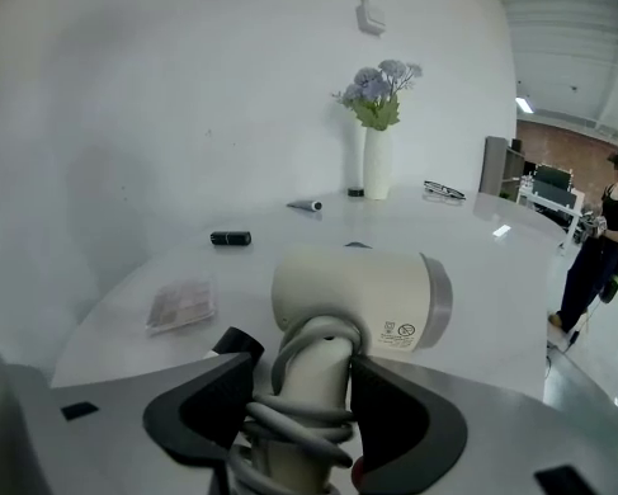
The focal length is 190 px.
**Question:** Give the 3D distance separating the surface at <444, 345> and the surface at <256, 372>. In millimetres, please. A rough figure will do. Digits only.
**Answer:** 150

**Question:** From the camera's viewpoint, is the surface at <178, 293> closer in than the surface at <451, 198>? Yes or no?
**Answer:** yes

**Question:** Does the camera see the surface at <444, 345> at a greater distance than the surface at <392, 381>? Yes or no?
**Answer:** yes

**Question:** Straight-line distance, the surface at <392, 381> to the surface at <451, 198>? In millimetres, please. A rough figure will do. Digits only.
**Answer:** 649

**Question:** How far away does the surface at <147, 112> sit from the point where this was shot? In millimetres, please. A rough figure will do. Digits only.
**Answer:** 302

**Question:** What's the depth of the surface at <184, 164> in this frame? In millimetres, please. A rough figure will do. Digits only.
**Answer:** 389

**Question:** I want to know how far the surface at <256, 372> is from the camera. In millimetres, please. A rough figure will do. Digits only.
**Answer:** 121

